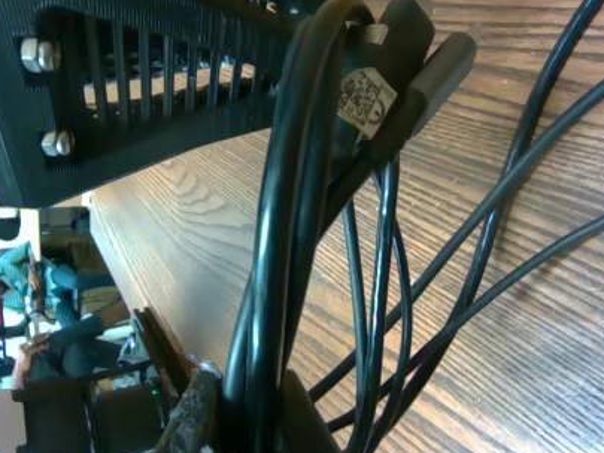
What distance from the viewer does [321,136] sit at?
7.3cm

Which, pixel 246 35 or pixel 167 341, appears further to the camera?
pixel 167 341

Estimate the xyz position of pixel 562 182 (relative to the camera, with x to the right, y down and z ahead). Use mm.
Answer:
(86, -15, 166)

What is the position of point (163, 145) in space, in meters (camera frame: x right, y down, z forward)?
(-0.033, -0.019, 0.111)

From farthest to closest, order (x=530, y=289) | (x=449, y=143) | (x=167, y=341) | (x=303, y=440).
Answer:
(x=167, y=341) → (x=449, y=143) → (x=530, y=289) → (x=303, y=440)

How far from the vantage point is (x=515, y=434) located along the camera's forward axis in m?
0.186

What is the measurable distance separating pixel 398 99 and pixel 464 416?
0.155m

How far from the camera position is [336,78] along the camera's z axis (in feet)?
0.251

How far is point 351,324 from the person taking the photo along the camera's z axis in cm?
26.3

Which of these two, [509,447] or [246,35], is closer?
[246,35]

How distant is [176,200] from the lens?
48.6 centimetres

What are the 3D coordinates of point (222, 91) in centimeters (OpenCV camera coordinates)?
(-1.9, -3.2, 11.1)

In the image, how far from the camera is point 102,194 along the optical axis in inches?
31.79

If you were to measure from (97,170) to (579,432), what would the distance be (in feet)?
0.559

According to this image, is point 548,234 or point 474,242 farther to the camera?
point 474,242

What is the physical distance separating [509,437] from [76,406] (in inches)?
13.76

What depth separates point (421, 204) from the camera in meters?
0.217

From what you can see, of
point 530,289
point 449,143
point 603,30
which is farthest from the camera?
point 449,143

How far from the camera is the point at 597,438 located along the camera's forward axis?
0.534 ft

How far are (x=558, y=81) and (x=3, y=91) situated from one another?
162mm

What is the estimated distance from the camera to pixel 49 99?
92 mm

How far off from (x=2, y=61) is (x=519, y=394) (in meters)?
0.191

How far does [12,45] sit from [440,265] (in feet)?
0.571
